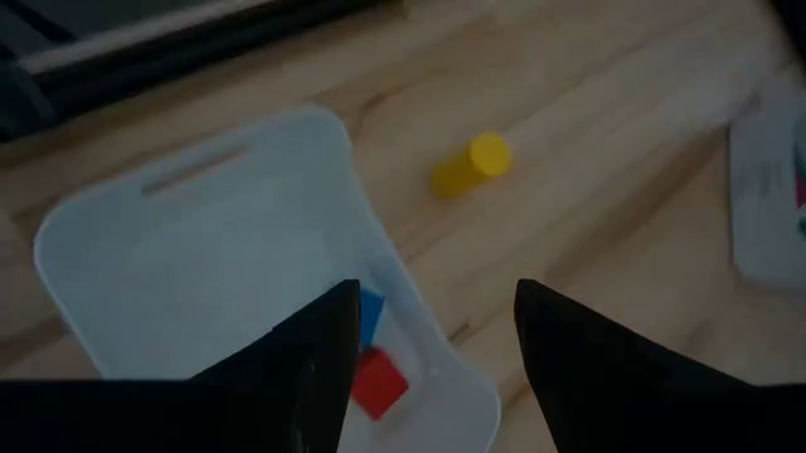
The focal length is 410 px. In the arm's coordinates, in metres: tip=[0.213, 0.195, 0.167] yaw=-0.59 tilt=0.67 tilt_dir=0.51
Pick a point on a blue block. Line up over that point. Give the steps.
Blue block: pixel (370, 300)
Spot straight below the gripper: (333, 319)
Error right in the picture ~ 0.015 m
Error up in the picture ~ 0.010 m
Picture right, in the arm's axes = (cos(yaw), sin(yaw)) = (cos(-0.59), sin(-0.59)) = (0.831, -0.556)
Picture up, in the arm's axes = (-sin(yaw), cos(yaw)) = (0.556, 0.831)
Move = error right * picture right + error up * picture up = 0.015 * (0.831, -0.556) + 0.010 * (0.556, 0.831) = (0.018, 0.000) m
New position = tip + move = (0.213, 0.195) + (0.018, 0.000) = (0.231, 0.195) m
Length of the move = sqrt(0.018**2 + 0.000**2) = 0.018 m
Lined up before the move (within 0.02 m)? 0.018 < 0.02, so yes
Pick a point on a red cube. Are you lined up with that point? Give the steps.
Red cube: pixel (379, 381)
Spot straight below the gripper: (333, 319)
Error right in the picture ~ 0.022 m
Error up in the picture ~ -0.037 m
Picture right, in the arm's axes = (cos(yaw), sin(yaw)) = (cos(-0.59), sin(-0.59)) = (0.831, -0.556)
Picture up, in the arm's axes = (-sin(yaw), cos(yaw)) = (0.556, 0.831)
Move = error right * picture right + error up * picture up = 0.022 * (0.831, -0.556) + (-0.037) * (0.556, 0.831) = (-0.002, -0.043) m
New position = tip + move = (0.213, 0.195) + (-0.002, -0.043) = (0.211, 0.152) m
Length of the move = sqrt((-0.002)**2 + (-0.043)**2) = 0.043 m
Lined up (within 0.02 m)? 0.043 >= 0.02, so no
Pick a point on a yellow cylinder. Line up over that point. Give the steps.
Yellow cylinder: pixel (480, 164)
Spot straight below the gripper: (333, 319)
Error right in the picture ~ 0.078 m
Error up in the picture ~ 0.094 m
Picture right, in the arm's axes = (cos(yaw), sin(yaw)) = (cos(-0.59), sin(-0.59)) = (0.831, -0.556)
Picture up, in the arm's axes = (-sin(yaw), cos(yaw)) = (0.556, 0.831)
Move = error right * picture right + error up * picture up = 0.078 * (0.831, -0.556) + 0.094 * (0.556, 0.831) = (0.117, 0.035) m
New position = tip + move = (0.213, 0.195) + (0.117, 0.035) = (0.330, 0.230) m
Length of the move = sqrt(0.117**2 + 0.035**2) = 0.122 m
Lined up before the move (within 0.02 m)? 0.122 >= 0.02, so no
